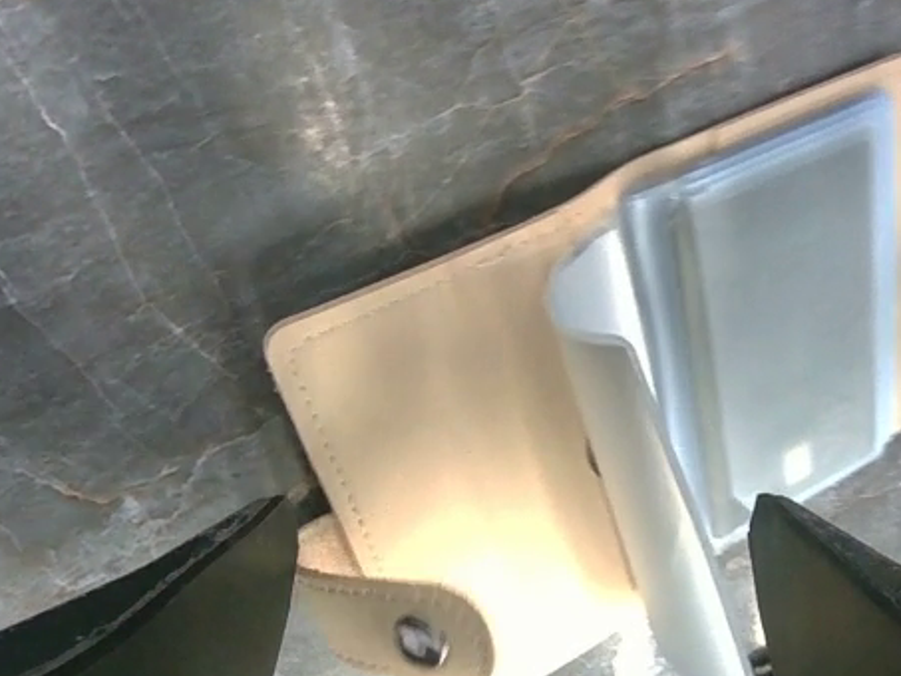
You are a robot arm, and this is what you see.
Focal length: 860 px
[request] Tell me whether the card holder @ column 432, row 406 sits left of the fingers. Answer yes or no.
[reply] yes
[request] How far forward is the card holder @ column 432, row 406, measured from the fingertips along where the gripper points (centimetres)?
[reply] 2.3 centimetres
